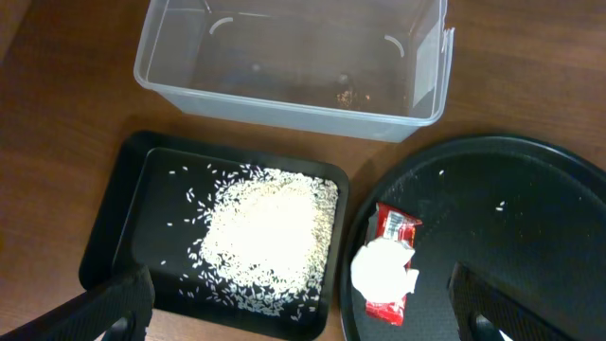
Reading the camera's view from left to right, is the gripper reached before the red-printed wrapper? Yes
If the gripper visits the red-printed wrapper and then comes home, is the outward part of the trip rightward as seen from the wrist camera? Yes
